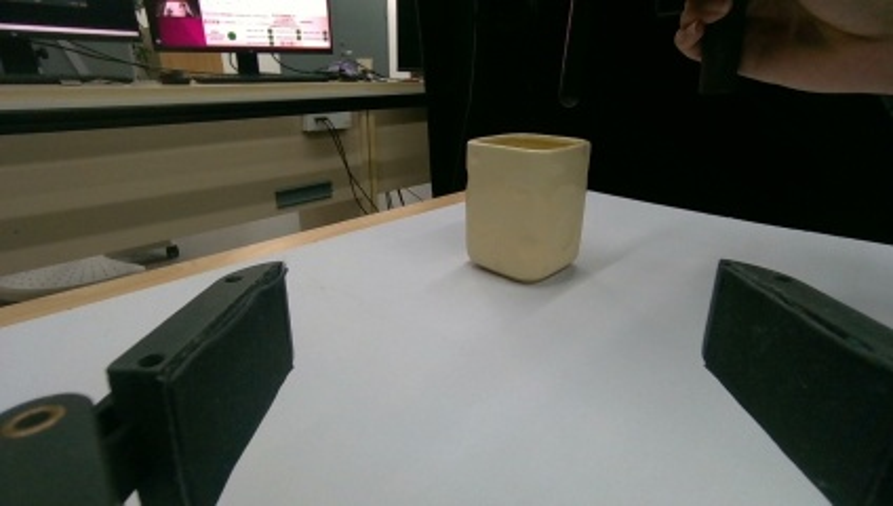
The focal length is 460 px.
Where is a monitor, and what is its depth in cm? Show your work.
Pixel: (247, 28)
Endpoints: (152, 37), (331, 37)
Size in the image = 331 - 152 = 179 px
Physical size ≈ 59.6 cm
Depth = focal length · physical size / size in the image = 460 · 59.6 / 179 = 153.2 cm
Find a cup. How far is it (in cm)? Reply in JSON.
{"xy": [529, 167], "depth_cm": 33.8}
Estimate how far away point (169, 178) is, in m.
1.279
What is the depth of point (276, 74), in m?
1.681
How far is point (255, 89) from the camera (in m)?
1.324
